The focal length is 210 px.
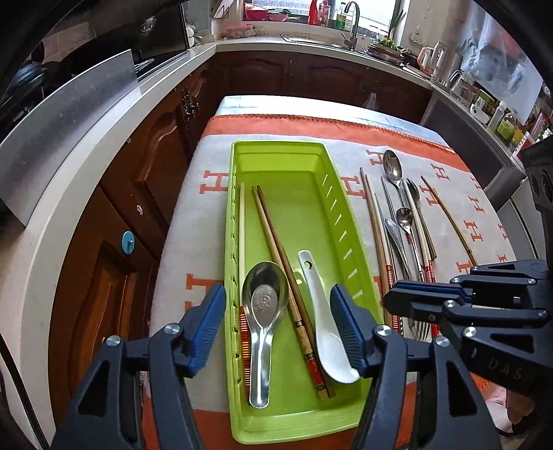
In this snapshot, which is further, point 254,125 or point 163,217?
point 163,217

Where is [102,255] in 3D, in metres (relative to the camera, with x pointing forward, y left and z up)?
(0.219, 0.237, -0.028)

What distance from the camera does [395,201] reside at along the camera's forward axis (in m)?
0.275

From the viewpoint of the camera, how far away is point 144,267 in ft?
1.088

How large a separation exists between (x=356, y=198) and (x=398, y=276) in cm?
11.7

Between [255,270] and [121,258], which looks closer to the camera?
[255,270]

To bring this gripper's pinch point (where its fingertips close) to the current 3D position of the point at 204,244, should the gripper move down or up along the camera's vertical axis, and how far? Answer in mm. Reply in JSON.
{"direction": "up", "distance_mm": 25}

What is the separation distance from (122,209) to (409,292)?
363 millimetres

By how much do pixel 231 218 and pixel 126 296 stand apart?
0.815ft

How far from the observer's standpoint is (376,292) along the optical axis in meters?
0.151

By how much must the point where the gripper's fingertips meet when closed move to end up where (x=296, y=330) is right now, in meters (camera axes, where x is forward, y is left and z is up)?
(0.042, -0.019, -0.049)

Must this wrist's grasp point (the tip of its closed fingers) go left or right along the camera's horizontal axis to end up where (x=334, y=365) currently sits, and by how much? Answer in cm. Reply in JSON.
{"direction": "right", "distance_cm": 4.9}

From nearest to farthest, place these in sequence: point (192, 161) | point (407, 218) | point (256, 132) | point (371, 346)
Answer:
point (371, 346) → point (407, 218) → point (192, 161) → point (256, 132)

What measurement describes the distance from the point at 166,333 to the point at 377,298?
147 millimetres

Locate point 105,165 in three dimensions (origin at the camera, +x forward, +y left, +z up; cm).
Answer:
(19.0, 20.9, 8.5)

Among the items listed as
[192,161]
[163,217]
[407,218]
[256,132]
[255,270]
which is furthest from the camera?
[163,217]

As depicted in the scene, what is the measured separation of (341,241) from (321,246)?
0.023m

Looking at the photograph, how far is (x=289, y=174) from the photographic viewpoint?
280mm

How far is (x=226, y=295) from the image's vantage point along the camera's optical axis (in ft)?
0.477

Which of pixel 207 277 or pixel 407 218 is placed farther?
pixel 407 218

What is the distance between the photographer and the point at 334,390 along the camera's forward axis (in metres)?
0.145

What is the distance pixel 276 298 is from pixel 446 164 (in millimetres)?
510

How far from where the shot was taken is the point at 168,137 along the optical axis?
41.4cm

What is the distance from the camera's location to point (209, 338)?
0.289ft

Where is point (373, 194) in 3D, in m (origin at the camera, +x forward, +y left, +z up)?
(0.272, -0.137, 0.057)

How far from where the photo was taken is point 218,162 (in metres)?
0.288

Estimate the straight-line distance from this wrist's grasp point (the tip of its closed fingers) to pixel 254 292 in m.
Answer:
0.055
